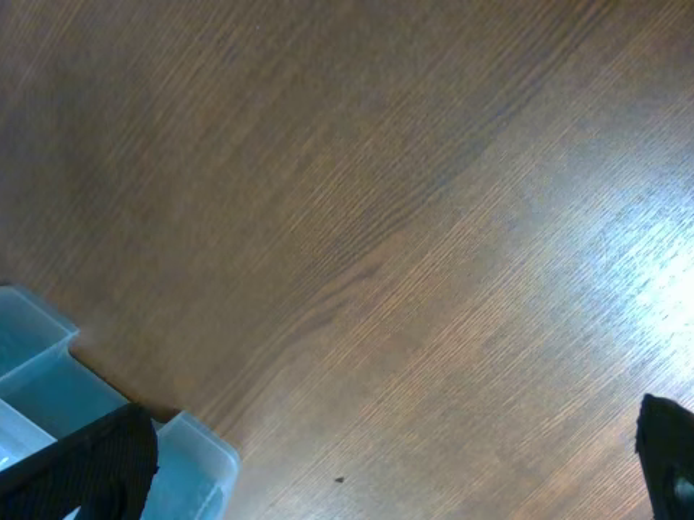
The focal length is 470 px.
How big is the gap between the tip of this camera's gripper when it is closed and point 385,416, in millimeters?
291

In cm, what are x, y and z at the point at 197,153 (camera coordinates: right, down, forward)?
(-10.7, -7.7, 34.5)

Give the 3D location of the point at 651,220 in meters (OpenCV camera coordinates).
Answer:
(0.216, -0.028, 0.318)

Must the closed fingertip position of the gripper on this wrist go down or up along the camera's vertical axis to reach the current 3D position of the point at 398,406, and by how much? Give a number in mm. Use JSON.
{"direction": "down", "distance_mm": 81}

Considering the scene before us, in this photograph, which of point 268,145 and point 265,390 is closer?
point 268,145

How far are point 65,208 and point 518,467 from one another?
1.327 ft

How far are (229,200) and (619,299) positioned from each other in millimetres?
296

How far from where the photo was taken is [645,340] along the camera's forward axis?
0.335m

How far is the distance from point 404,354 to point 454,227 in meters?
0.105

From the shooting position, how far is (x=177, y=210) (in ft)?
1.167

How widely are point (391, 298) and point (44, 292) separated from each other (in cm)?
27.2

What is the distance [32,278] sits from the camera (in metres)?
0.380

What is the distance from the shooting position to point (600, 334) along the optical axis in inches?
13.30

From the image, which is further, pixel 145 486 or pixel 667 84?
pixel 667 84

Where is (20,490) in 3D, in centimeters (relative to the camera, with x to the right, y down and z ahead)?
(-4.3, 3.1, 6.5)

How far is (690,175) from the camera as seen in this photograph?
12.16 inches

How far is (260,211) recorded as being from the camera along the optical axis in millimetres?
349

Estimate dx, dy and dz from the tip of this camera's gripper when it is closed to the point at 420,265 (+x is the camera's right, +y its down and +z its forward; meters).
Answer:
(0.048, -0.031, 0.248)

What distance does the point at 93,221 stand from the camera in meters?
0.365

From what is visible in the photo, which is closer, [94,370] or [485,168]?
[485,168]

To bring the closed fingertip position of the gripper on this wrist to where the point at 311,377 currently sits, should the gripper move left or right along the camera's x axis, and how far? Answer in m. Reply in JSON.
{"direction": "left", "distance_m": 0.033}

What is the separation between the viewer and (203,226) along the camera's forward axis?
356 millimetres

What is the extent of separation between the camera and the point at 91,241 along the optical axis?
1.209 ft

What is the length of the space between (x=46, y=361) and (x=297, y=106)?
0.260 metres

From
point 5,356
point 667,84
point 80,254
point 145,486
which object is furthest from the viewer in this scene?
point 80,254

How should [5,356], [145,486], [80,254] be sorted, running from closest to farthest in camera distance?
[145,486], [5,356], [80,254]

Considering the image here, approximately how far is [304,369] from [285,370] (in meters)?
0.015
